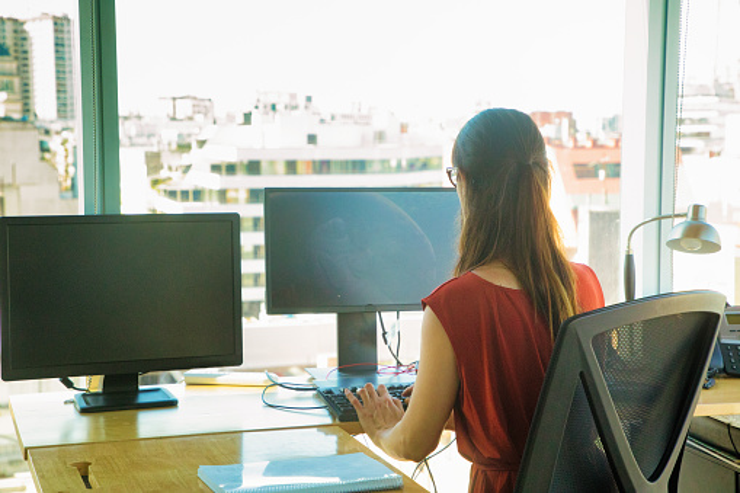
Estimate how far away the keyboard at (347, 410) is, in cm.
198.6
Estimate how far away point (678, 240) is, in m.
2.352
